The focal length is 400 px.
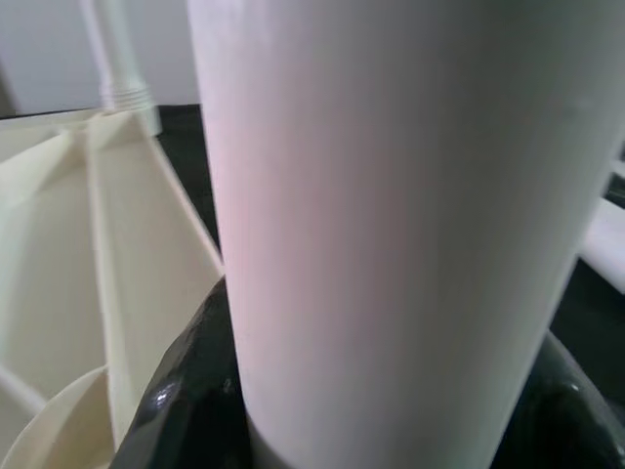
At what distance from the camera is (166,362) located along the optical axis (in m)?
0.063

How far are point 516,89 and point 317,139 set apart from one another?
0.071ft

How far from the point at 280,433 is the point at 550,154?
51 mm

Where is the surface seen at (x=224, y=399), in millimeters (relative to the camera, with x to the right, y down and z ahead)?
(-13, 24, 58)

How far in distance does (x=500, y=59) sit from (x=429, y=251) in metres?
0.022

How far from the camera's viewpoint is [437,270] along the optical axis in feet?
0.165

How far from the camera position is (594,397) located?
0.061 m

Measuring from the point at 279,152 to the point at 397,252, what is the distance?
0.063 ft

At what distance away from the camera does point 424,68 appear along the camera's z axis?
0.041 meters

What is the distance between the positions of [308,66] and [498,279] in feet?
0.116

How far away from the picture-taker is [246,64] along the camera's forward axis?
4.7 cm

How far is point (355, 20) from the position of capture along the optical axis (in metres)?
0.040

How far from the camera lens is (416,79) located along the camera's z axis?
41 mm

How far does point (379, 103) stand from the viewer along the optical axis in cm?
4.3

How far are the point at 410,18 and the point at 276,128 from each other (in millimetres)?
19

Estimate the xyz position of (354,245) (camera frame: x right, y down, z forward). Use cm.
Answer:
(0.6, 0.2, 5.0)

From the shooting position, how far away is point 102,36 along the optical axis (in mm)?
403

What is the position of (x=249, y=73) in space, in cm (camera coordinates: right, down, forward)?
(-0.7, -1.8, 4.7)
